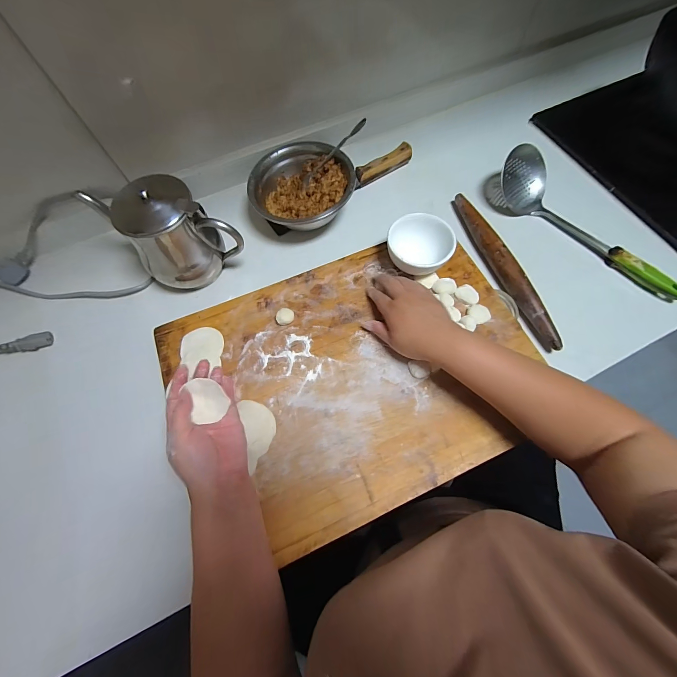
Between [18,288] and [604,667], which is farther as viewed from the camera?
[18,288]

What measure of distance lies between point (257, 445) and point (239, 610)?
0.16 m

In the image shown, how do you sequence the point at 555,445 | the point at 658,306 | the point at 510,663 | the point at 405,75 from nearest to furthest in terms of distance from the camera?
the point at 510,663
the point at 555,445
the point at 658,306
the point at 405,75

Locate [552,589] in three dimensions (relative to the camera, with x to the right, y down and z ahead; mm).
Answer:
(144, 168, 210)

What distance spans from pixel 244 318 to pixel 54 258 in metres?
0.37

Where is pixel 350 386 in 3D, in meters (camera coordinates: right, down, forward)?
(0.017, 0.066, 0.431)

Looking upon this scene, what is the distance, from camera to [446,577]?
0.827 ft

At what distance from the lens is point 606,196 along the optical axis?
23.07 inches

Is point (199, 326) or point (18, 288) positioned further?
point (18, 288)

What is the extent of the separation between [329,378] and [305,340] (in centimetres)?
6.7

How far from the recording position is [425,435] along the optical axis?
1.321ft

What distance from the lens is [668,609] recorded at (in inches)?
6.83

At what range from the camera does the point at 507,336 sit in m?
0.46

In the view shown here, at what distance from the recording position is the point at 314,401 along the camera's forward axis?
0.42 metres

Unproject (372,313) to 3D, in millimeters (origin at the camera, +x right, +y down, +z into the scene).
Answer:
(51, -38, 471)

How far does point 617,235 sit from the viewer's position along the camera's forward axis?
0.59m

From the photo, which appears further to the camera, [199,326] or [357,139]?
[357,139]

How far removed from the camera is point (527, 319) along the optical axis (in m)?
0.47

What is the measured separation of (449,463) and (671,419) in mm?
1441

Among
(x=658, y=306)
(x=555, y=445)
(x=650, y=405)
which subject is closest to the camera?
(x=555, y=445)

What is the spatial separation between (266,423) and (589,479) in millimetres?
359

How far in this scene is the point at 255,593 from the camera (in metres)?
0.29

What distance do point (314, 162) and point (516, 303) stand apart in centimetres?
40.1
